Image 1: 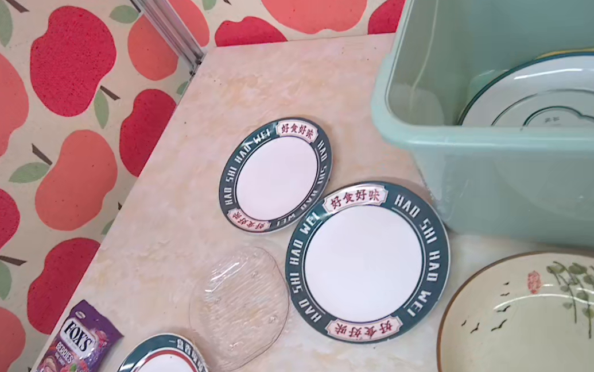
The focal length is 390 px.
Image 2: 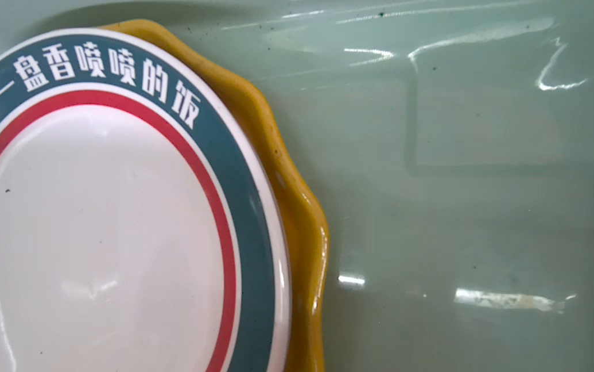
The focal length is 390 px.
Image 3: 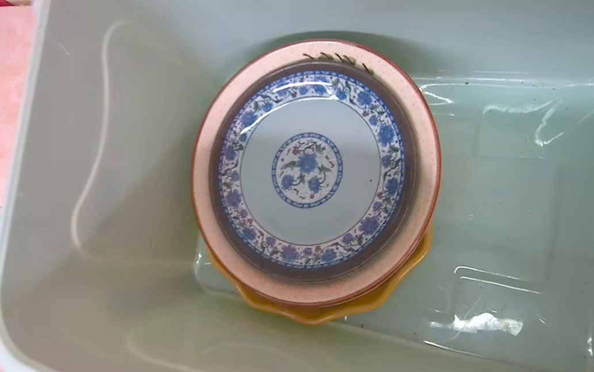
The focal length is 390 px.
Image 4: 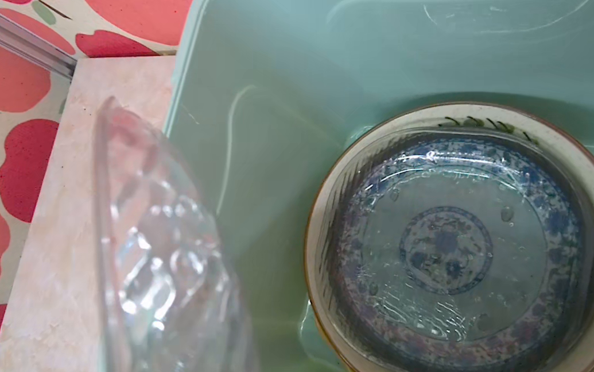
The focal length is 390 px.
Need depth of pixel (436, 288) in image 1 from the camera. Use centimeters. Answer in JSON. {"value_cm": 39.6}
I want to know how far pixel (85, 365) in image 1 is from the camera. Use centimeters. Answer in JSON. {"value_cm": 51.3}
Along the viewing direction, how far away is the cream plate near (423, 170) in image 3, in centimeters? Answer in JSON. {"value_cm": 26.5}
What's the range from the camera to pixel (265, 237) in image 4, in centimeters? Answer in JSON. {"value_cm": 28.6}
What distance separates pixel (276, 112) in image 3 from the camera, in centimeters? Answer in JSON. {"value_cm": 31.0}
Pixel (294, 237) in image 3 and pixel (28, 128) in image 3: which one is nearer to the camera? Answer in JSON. {"value": "pixel (28, 128) in image 3"}
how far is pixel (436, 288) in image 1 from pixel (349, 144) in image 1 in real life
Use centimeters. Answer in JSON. {"value_cm": 22.1}
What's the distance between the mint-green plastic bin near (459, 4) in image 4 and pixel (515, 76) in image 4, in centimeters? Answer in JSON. {"value_cm": 6.6}
